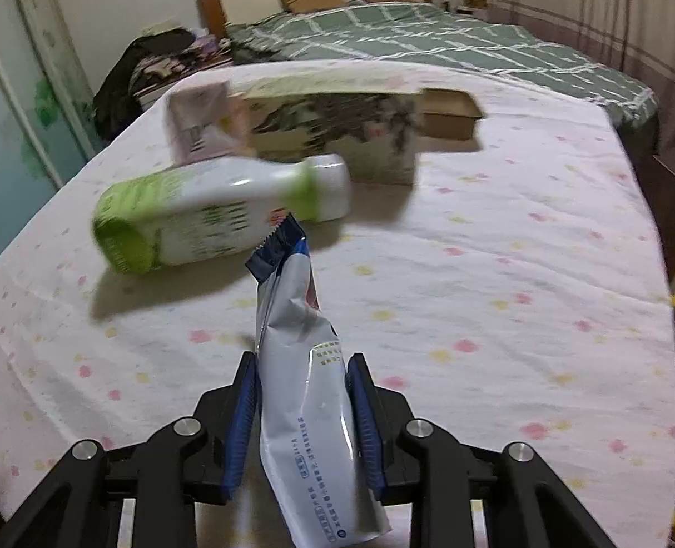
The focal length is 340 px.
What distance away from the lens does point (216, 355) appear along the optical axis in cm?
16.0

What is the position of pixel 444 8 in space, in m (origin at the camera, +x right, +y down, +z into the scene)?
(1.097, -2.506, 2.395)

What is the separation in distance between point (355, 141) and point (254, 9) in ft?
7.754

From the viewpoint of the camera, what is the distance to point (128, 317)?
0.179m

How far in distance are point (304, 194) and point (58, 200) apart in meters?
0.331

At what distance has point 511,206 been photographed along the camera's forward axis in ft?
0.715

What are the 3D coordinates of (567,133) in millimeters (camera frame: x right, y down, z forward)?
(249, -148, 281)

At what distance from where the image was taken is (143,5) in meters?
1.409

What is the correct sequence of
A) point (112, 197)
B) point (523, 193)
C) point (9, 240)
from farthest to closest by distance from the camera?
1. point (9, 240)
2. point (523, 193)
3. point (112, 197)

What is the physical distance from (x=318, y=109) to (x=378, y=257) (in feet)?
0.342

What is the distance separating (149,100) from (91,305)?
1.913 metres

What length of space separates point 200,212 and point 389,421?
14.4 cm

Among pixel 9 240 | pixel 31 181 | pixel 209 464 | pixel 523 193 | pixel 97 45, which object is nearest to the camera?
pixel 209 464

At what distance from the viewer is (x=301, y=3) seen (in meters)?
1.753

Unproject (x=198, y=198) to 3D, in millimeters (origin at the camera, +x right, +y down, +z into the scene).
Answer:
(-74, -41, 169)

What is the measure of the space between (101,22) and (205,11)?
0.702 metres

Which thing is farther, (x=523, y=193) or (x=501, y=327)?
(x=523, y=193)

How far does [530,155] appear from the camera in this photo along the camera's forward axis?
261 mm

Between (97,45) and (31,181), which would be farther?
(97,45)

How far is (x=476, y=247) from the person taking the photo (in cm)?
19.5

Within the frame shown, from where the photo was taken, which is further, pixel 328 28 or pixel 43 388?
pixel 328 28

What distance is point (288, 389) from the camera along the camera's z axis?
0.351 ft

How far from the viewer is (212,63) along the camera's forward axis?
5.453 ft
